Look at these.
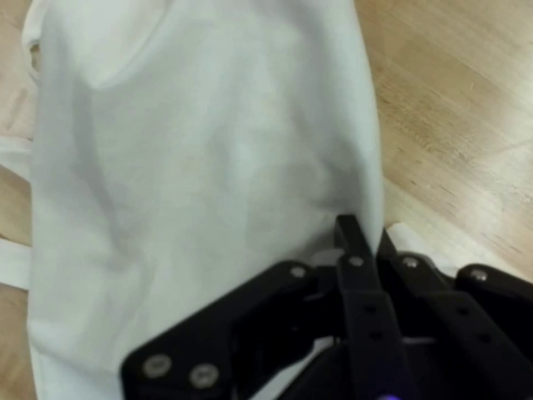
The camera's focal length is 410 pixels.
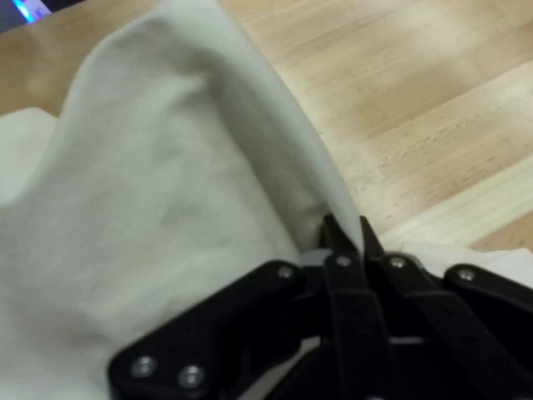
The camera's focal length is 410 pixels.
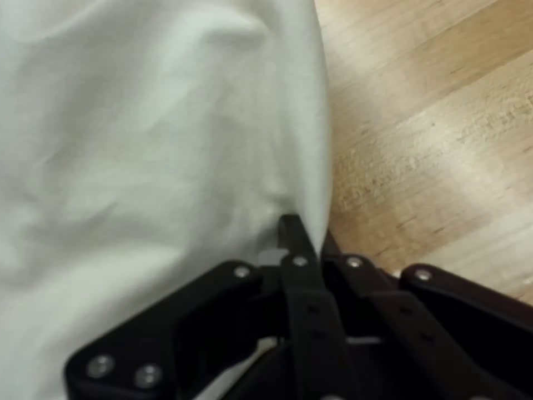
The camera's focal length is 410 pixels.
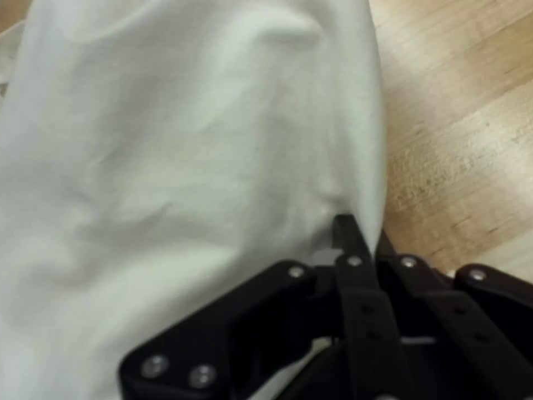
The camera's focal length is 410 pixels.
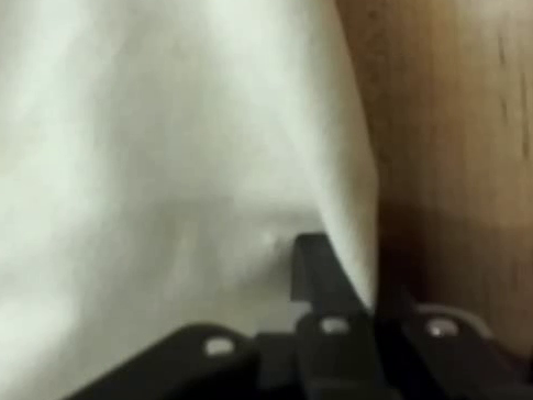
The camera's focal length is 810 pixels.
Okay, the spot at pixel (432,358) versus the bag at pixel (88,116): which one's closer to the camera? The spot at pixel (432,358)
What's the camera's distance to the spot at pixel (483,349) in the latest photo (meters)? 0.125 metres
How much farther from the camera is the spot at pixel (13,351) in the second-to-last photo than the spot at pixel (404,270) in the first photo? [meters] 0.063 metres
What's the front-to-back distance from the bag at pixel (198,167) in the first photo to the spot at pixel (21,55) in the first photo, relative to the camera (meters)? 0.053 metres
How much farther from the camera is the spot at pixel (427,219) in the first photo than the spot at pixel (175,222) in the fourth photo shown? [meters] 0.052 metres
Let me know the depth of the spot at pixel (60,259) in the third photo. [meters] 0.173 metres
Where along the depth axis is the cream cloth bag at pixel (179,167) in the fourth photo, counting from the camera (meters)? 0.182 metres
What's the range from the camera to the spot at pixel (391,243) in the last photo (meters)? 0.174 metres
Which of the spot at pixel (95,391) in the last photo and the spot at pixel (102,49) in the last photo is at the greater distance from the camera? The spot at pixel (102,49) in the last photo
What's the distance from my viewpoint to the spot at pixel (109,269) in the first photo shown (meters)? 0.214 metres
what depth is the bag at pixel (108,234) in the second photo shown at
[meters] 0.182 metres
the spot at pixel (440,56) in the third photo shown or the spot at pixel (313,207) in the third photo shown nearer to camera The spot at pixel (313,207) in the third photo shown
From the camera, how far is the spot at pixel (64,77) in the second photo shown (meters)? 0.277 metres
